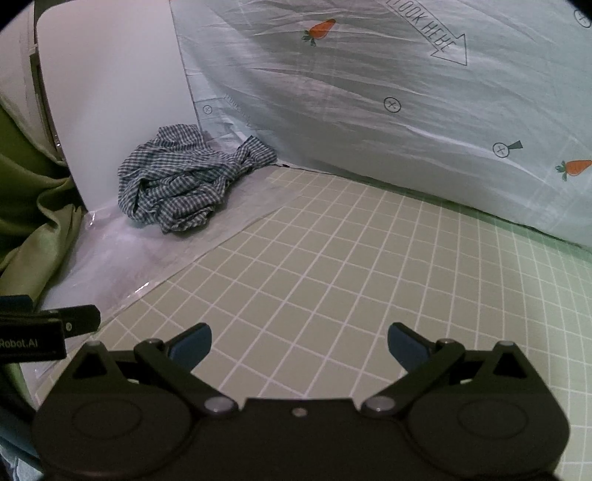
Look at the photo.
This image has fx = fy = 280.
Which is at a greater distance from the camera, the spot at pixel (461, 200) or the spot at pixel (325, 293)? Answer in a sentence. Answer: The farther one is the spot at pixel (461, 200).
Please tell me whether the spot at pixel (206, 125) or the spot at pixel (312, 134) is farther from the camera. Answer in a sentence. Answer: The spot at pixel (206, 125) is further.
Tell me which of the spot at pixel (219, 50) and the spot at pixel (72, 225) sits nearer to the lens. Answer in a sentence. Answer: The nearer one is the spot at pixel (72, 225).
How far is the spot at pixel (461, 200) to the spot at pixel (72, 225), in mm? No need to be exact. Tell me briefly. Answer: About 733 millimeters.
